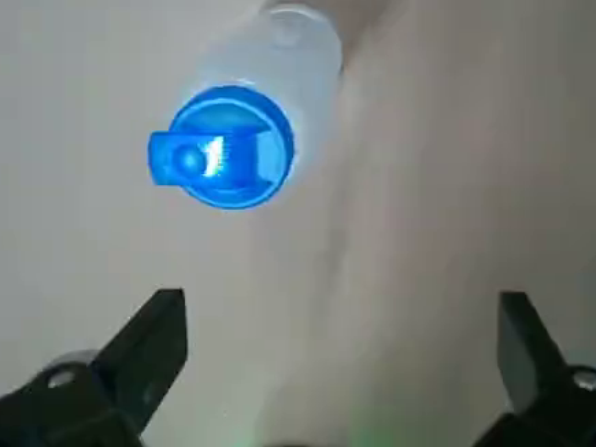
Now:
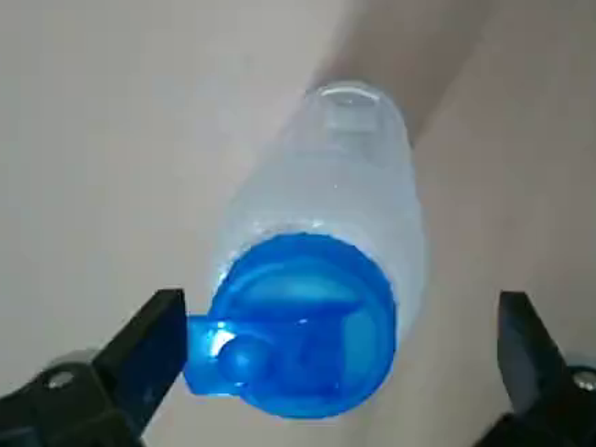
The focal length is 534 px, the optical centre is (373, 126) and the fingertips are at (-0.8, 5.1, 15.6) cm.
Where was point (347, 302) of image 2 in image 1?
[258, 126]
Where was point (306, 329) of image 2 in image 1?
[231, 141]
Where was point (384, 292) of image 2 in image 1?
[282, 124]
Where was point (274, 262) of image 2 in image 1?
[214, 99]
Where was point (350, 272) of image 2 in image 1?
[261, 109]
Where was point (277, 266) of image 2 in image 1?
[215, 102]
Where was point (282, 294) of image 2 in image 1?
[218, 119]
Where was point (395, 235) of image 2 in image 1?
[301, 97]
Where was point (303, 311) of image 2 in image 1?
[231, 130]
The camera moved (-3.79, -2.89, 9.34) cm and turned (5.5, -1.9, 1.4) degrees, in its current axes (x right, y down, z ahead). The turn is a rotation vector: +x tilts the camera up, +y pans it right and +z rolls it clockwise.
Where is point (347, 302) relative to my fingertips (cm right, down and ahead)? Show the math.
In image 1: (258, 126)
Lens distortion: small
With the camera's turn undone = (258, 126) rotated by (-5.5, 1.9, -1.4) degrees = (277, 180)
Disparity in y = 180 - 302 = -122 px
Pixels from centre = 180 - 126 = 54 px
Depth = (focal length * move down - pixels from centre * move ahead) / disparity = (534 * (-2.89) - 54 * 9.34) / (-122) = (-1543.26 - 504.36) / (-122) = -2047.62 / (-122) = 16.8 cm
Right of the camera = (x - centre x) * depth / focal length = (347 - 373) * 16.8 / 534 = -0.8 cm
Down from the camera = (y - centre y) * depth / focal length = (302 - 126) * 16.8 / 534 = 5.5 cm
Offset = (right, down, depth) - fingertips = (-0.8, 5.5, 16.8) - (-0.8, 5.1, 15.6) = (0.0, 0.4, 1.2) cm
Between the fingers? maybe
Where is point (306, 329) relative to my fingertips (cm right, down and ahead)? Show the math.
In image 1: (231, 141)
Lens distortion: small
With the camera's turn undone = (231, 141) rotated by (-5.5, 1.9, -1.4) degrees = (250, 196)
Disparity in y = 196 - 329 = -133 px
Pixels from centre = 196 - 126 = 70 px
Depth = (focal length * move down - pixels from centre * move ahead) / disparity = (534 * (-2.89) - 70 * 9.34) / (-133) = (-1543.26 - 653.8) / (-133) = -2197.06 / (-133) = 16.5 cm
Right of the camera = (x - centre x) * depth / focal length = (306 - 373) * 16.5 / 534 = -2.1 cm
Down from the camera = (y - centre y) * depth / focal length = (329 - 126) * 16.5 / 534 = 6.3 cm
Offset = (right, down, depth) - fingertips = (-2.1, 6.3, 16.5) - (-0.8, 5.1, 15.6) = (-1.3, 1.2, 0.9) cm
Between the fingers? maybe
